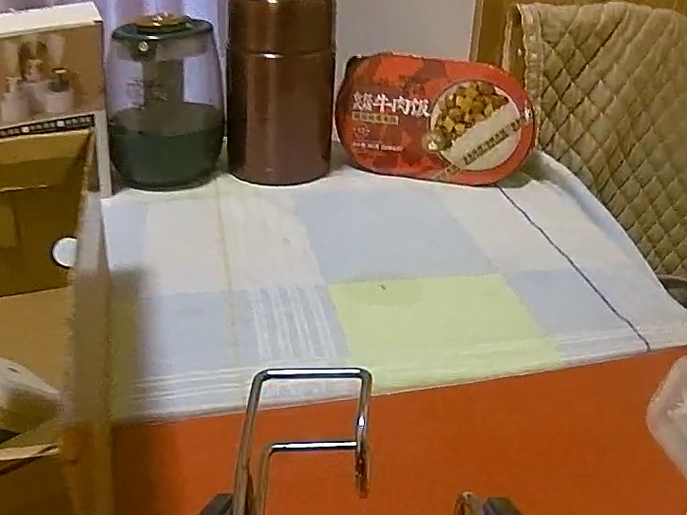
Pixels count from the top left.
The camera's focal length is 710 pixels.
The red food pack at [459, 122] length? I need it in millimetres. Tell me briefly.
From one end to the other, the red food pack at [459, 122] is roughly 211 millimetres.

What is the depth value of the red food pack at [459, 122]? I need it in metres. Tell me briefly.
The red food pack at [459, 122] has a depth from the camera of 0.723 metres.

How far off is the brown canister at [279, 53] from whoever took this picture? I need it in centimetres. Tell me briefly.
The camera sees the brown canister at [279, 53] at a depth of 65.1 centimetres.

